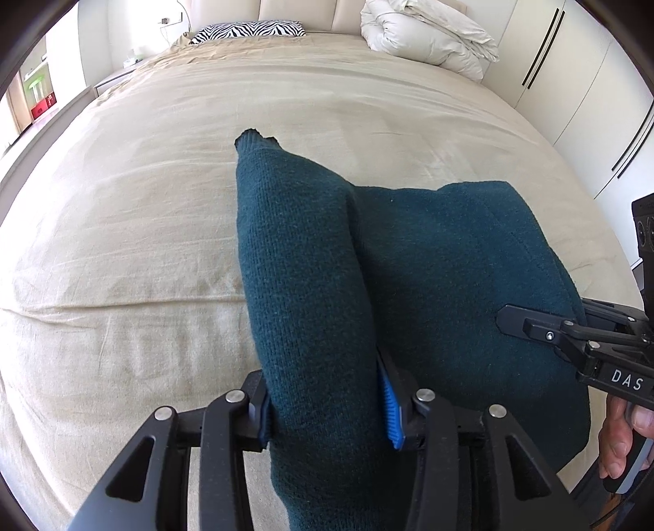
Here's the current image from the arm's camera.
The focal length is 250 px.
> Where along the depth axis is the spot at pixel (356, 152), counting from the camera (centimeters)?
23.5cm
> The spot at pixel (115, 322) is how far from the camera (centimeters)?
11.9cm
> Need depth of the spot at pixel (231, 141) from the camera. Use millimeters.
219mm
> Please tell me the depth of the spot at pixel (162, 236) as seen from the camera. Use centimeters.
15.5cm
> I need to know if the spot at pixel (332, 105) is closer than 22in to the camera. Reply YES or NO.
YES
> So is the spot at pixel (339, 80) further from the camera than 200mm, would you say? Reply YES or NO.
YES
